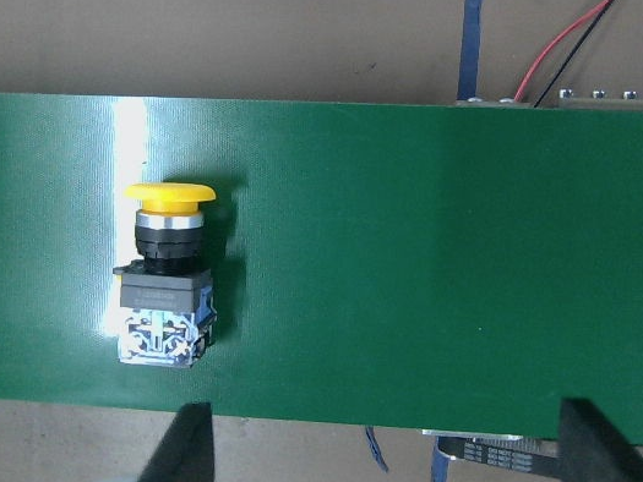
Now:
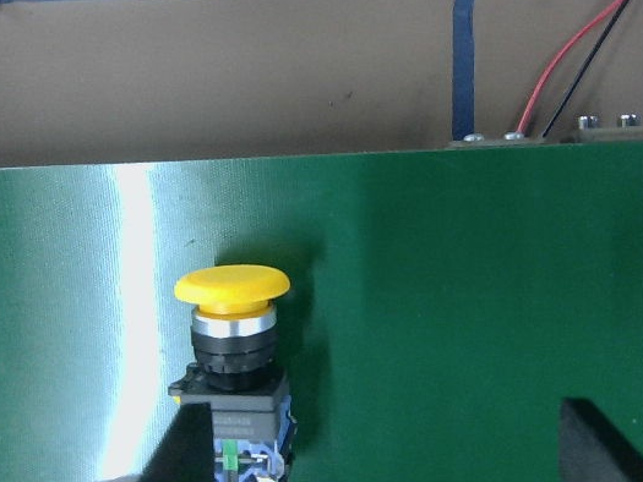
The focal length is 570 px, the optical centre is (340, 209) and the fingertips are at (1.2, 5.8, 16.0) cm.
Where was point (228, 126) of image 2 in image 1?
[266, 83]
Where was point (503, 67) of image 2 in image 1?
[504, 52]
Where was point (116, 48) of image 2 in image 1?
[178, 10]
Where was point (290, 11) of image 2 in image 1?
out of view
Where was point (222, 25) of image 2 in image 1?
out of view
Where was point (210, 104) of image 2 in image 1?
[252, 63]
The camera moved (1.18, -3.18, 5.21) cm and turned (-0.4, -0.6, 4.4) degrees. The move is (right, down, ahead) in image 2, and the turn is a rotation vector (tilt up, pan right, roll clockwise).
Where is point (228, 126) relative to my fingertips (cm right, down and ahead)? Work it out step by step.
In image 1: (266, 83)
Lens distortion: small
With the camera's turn undone = (266, 83) rotated by (0.4, 0.6, -4.4) degrees = (262, 85)
Shift in y = 85 - 126 = -41 px
Pixels from centre = 85 - 209 = -124 px
Depth = (focal length · move down - pixels from centre · move ahead) / shift = (570 · (-3.18) - (-124) · 5.21) / (-41) = (-1812.6 - (-646.04)) / (-41) = -1166.56 / (-41) = 28.5 cm
Right of the camera = (x - centre x) · depth / focal length = (228 - 340) · 28.5 / 570 = -5.6 cm
Down from the camera = (y - centre y) · depth / focal length = (126 - 209) · 28.5 / 570 = -4.2 cm
From the fingertips = (right, down, depth) - fingertips = (-5.6, -4.2, 28.5) - (1.2, 5.8, 16.0) = (-6.8, -10.0, 12.5) cm
If I closed now, would that point be between the fingertips? no
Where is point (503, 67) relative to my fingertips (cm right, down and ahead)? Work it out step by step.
In image 1: (504, 52)
Lens distortion: small
With the camera's turn undone = (504, 52) rotated by (0.4, 0.6, -4.4) degrees = (498, 35)
Shift in y = 35 - 67 = -32 px
Pixels from centre = 35 - 209 = -174 px
Depth = (focal length · move down - pixels from centre · move ahead) / shift = (570 · (-3.18) - (-174) · 5.21) / (-32) = (-1812.6 - (-906.54)) / (-32) = -906.06 / (-32) = 28.3 cm
Right of the camera = (x - centre x) · depth / focal length = (503 - 340) · 28.3 / 570 = 8.1 cm
Down from the camera = (y - centre y) · depth / focal length = (67 - 209) · 28.3 / 570 = -7.1 cm
From the fingertips = (right, down, depth) - fingertips = (8.1, -7.1, 28.3) - (1.2, 5.8, 16.0) = (6.9, -12.9, 12.3) cm
If I closed now, would that point be between the fingertips? no
